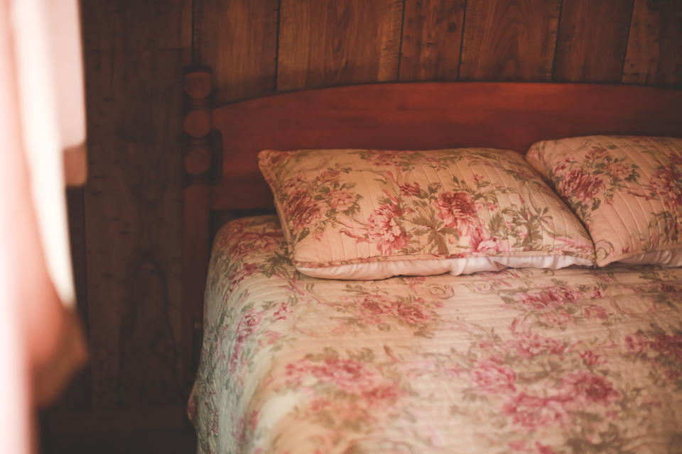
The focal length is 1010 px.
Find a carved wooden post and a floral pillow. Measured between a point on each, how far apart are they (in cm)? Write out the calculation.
Carved wooden post: pixel (195, 211), depth ≈ 243.4 cm
Floral pillow: pixel (418, 213), depth ≈ 219.1 cm
Difference in the image plane ≈ 51.8 cm
Depth difference = 243.4 − 219.1 = 24.3 cm
Total distance = √(difference in the image plane² + depth difference²) = √(51.8² + 24.3²) = 57.2 cm
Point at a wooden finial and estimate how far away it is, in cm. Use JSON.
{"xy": [198, 123], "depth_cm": 235.0}
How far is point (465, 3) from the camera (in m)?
2.500
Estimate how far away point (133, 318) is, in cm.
254.7
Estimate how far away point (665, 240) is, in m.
2.277
